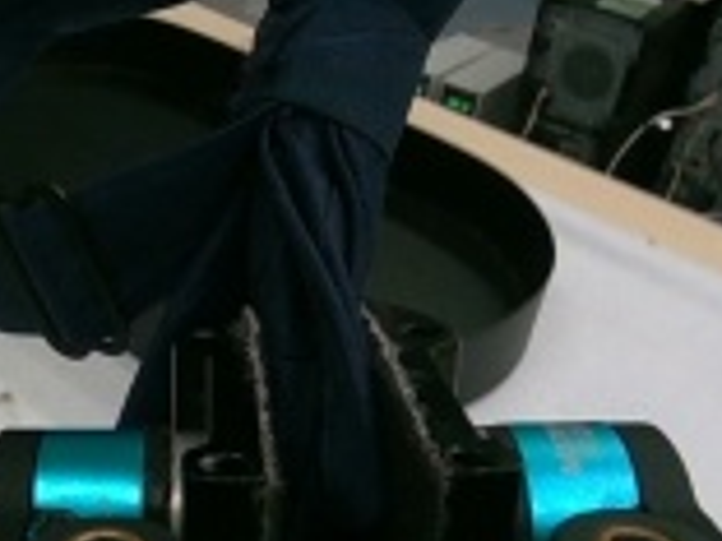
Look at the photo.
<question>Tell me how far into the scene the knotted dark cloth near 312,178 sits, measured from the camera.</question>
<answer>approx. 3.8 in</answer>
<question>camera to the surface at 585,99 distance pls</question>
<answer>approx. 63.7 in</answer>
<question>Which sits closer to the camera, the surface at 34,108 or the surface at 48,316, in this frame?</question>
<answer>the surface at 48,316</answer>
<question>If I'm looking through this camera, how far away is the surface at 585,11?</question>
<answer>approx. 61.7 in</answer>
